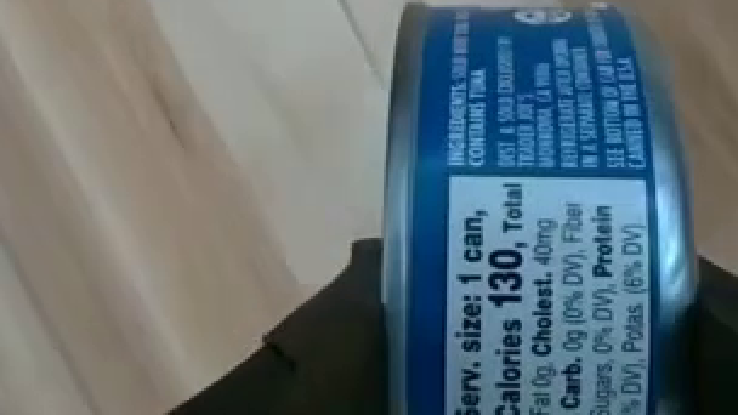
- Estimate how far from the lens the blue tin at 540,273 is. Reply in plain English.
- 8.3 centimeters or so.
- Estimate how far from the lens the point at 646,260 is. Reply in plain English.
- 8.3 centimeters or so.
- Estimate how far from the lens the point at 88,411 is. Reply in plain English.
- 23.1 centimeters or so.
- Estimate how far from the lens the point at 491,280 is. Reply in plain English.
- 8.4 centimeters or so.
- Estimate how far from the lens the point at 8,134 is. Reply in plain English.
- 21.9 centimeters or so.
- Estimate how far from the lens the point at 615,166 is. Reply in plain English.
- 8.6 centimeters or so.
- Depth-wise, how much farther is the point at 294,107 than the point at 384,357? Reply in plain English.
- Approximately 10.4 centimeters.
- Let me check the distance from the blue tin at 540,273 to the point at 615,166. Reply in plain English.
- Roughly 1.5 centimeters in a straight line.
